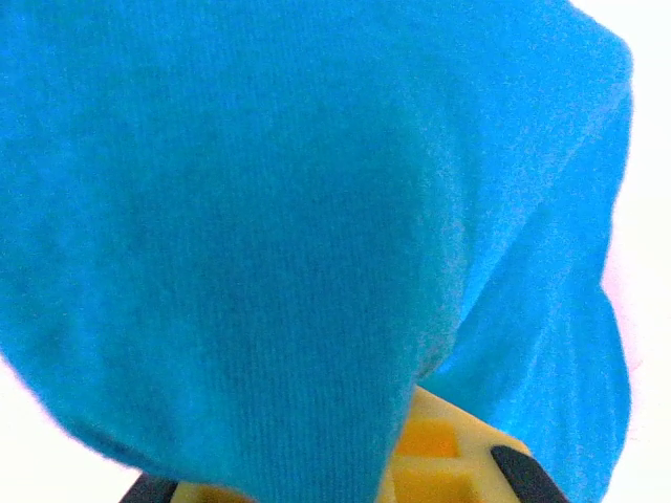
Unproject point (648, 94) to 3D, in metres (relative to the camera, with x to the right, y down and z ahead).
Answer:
(0.152, -0.076, 0.198)

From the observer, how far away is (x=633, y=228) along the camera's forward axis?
0.666 ft

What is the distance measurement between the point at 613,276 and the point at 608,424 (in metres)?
0.075

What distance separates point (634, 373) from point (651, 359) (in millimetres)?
10

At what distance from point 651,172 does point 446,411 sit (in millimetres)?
195

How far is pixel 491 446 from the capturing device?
63 mm

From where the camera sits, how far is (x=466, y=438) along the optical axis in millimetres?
66

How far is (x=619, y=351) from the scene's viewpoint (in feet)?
0.677

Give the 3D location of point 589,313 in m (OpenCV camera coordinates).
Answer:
(0.125, 0.031, 0.201)

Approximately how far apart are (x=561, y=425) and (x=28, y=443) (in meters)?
0.399

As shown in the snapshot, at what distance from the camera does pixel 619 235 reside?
0.206 m

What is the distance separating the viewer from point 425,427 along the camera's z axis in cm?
7.0

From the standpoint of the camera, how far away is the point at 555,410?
191mm

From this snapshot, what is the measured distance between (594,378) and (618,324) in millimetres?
31

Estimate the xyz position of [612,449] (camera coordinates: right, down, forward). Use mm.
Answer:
(140, 100, 206)

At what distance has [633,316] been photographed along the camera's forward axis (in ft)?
0.671

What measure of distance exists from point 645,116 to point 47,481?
1.604 feet

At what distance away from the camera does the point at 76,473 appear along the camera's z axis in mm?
358
